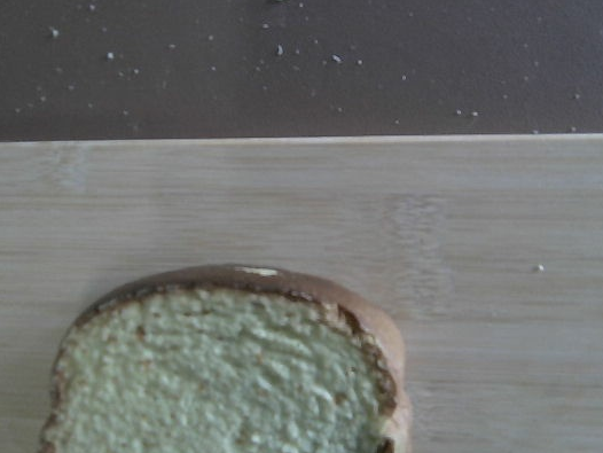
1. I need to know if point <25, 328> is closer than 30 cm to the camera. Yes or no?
yes
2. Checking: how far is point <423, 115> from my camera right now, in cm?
16.8
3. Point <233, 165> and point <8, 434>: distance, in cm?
12.0
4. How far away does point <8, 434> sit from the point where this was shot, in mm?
185
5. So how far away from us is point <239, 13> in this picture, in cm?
17.4
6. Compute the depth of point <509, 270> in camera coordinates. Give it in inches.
6.1
